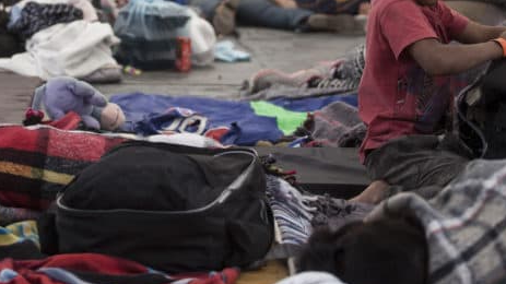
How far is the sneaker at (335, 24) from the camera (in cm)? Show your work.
Edge pixels: (306, 22), (364, 25)
True span across the view ≈ 37.8 cm
Span in the image = sqrt((364 - 306)^2 + (25 - 22)^2) = 58 px
Focal length ≈ 1150 px
Distance = focal length * true span / span in the image = 1150 * 37.8 / 58 = 749.5 cm
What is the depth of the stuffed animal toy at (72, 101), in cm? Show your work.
Edge pixels: (31, 98), (125, 116)
True span across the view ≈ 36.2 cm
Span in the image = sqrt((125 - 31)^2 + (116 - 98)^2) = 96 px
Distance = focal length * true span / span in the image = 1150 * 36.2 / 96 = 433.6 cm
